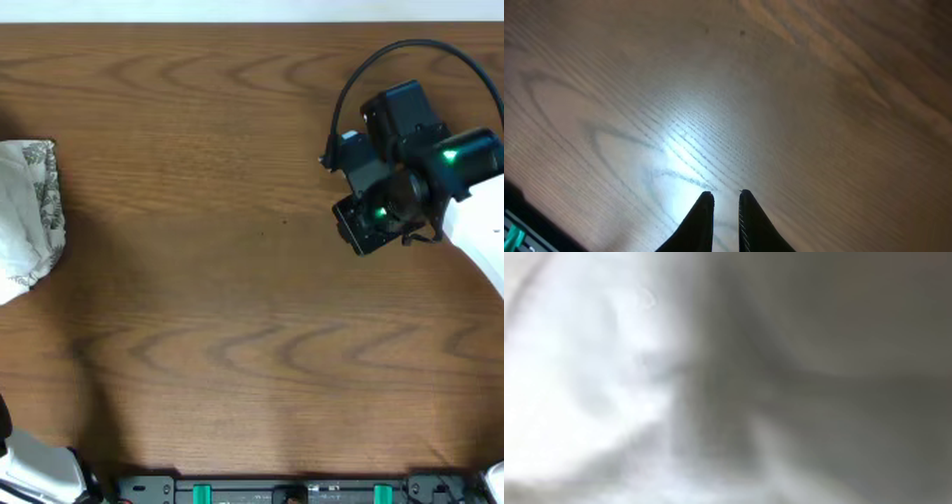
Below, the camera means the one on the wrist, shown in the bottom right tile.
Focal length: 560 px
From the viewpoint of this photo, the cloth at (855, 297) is 18.9 centimetres away.
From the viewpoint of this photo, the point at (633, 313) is 20.1 centimetres away.
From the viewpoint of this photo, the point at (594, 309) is 20.5 centimetres away.
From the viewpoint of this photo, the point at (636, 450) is 20.5 centimetres away.
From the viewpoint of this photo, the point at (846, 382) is 19.2 centimetres away.
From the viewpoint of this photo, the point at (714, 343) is 19.7 centimetres away.
